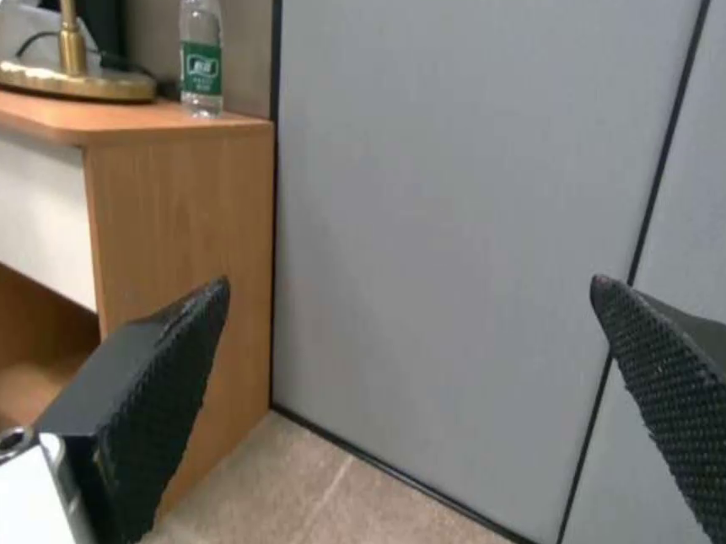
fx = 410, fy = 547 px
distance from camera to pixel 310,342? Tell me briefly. Maybe 0.769 m.
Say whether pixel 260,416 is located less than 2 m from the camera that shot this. yes
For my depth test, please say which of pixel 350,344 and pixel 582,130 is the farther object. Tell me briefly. Pixel 350,344, I'd say.
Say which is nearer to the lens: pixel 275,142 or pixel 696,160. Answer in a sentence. The nearer one is pixel 696,160.
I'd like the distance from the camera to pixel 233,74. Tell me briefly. Somewhere near 0.722 m.
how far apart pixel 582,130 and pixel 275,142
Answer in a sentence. I'd say 0.473 m.
